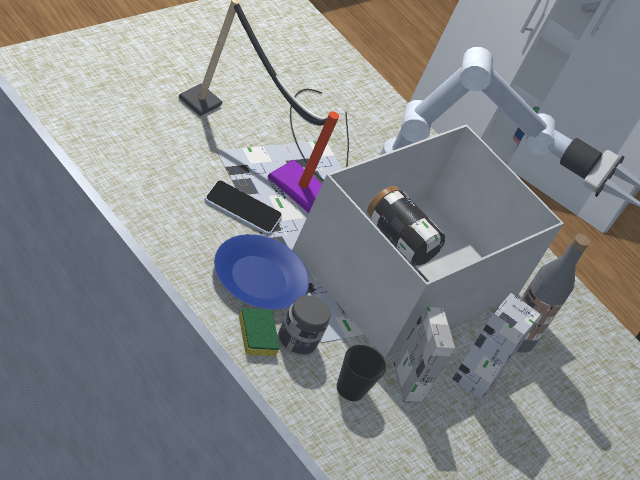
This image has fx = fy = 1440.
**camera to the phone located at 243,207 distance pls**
2.9m

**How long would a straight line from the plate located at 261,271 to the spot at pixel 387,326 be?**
0.3m

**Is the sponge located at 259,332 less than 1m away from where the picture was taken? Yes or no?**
No

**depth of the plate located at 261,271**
2.8m

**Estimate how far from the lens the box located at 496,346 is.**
2.7m

